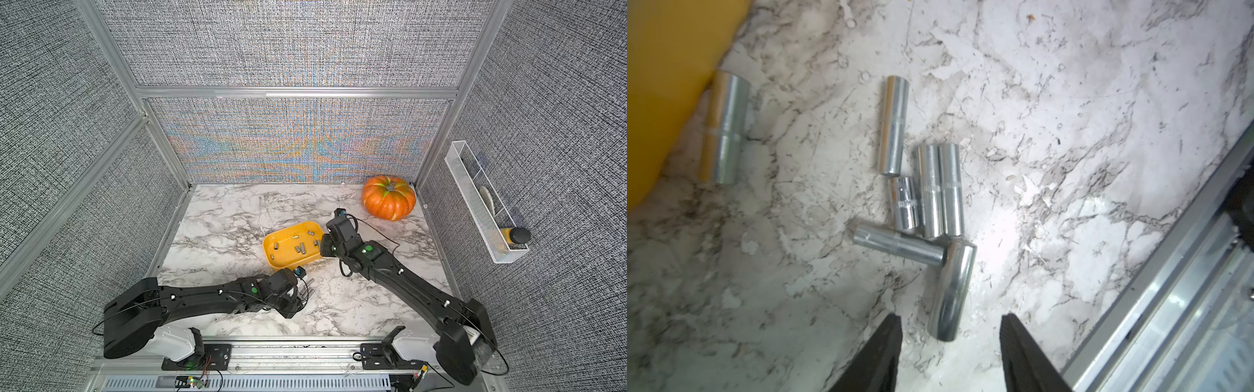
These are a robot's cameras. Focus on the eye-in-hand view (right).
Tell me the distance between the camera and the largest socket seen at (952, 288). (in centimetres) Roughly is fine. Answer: 11 centimeters
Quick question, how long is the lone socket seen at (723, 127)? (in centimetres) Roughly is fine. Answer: 4 centimeters
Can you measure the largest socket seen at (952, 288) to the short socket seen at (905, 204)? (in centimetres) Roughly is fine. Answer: 5 centimeters
